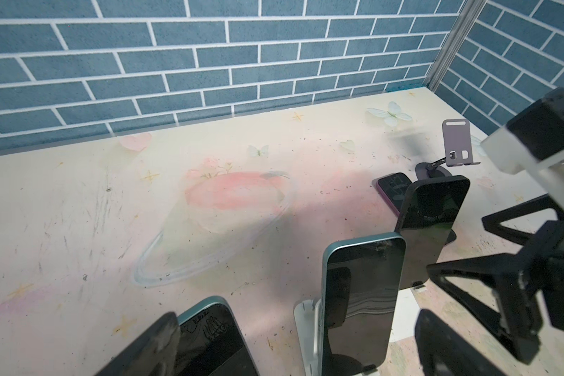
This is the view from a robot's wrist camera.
### From the camera's view, would pushing the teal phone at 214,341 on its right side make it slide toward the teal-edged phone at 361,300?
no

### Would it be a mistake to describe the teal phone at 214,341 as being to the left of the teal-edged phone at 361,300 in this photo?
no

